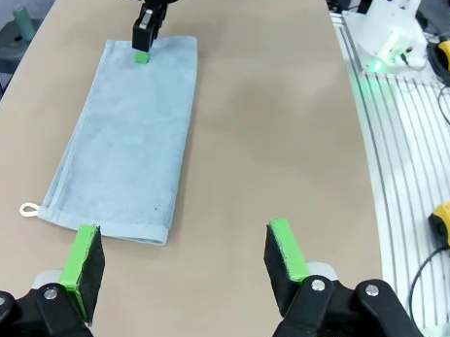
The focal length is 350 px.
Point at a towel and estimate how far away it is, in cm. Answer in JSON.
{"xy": [117, 178], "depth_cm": 47.0}
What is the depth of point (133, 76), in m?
0.57
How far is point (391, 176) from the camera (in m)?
0.62
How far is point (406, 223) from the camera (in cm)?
56.1
